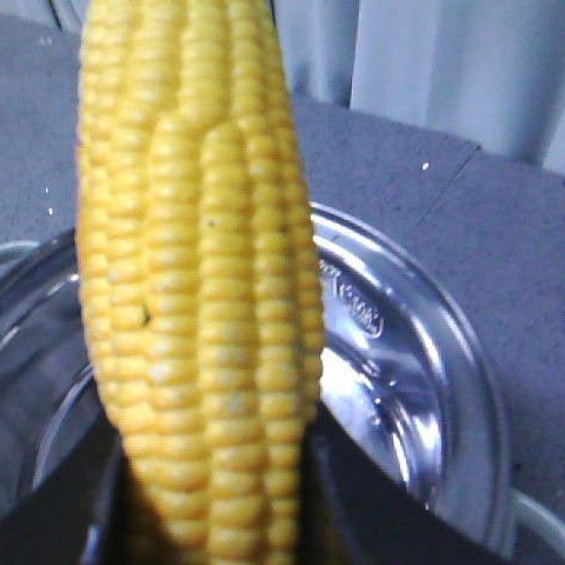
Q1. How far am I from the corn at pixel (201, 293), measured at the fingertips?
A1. About 4.3 cm.

